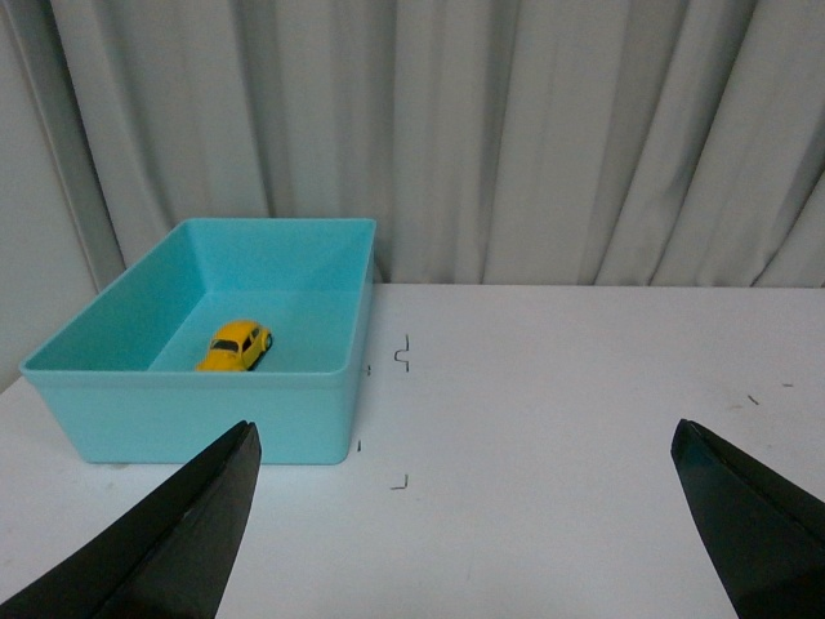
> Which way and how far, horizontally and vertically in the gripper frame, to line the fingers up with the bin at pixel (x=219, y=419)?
left: 15.3 cm / down: 19.1 cm
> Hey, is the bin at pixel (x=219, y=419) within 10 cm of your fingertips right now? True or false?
false
